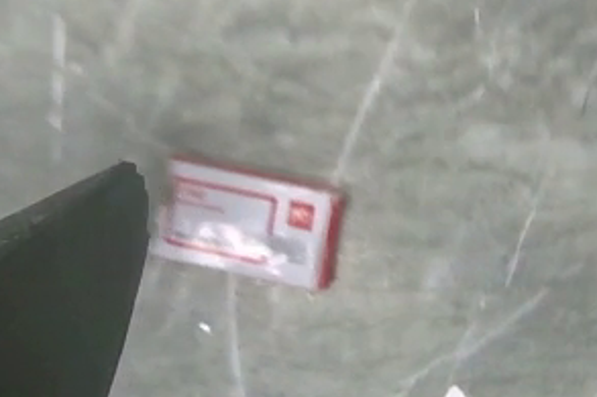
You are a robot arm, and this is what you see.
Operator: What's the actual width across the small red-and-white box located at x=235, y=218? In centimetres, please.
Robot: The real-world width of the small red-and-white box located at x=235, y=218 is close to 4.2 centimetres.
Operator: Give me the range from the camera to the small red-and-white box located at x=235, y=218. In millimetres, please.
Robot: Relative to the camera, the small red-and-white box located at x=235, y=218 sits at a depth of 321 millimetres.
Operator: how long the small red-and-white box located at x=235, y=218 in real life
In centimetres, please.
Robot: The overall length of the small red-and-white box located at x=235, y=218 works out to 7.3 centimetres.
